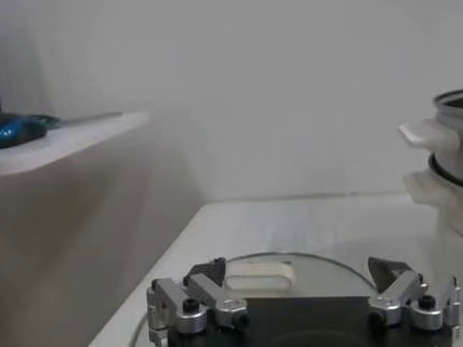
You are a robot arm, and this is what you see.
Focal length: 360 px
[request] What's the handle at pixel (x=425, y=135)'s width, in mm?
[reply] 54
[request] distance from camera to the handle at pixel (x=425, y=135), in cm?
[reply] 35.6
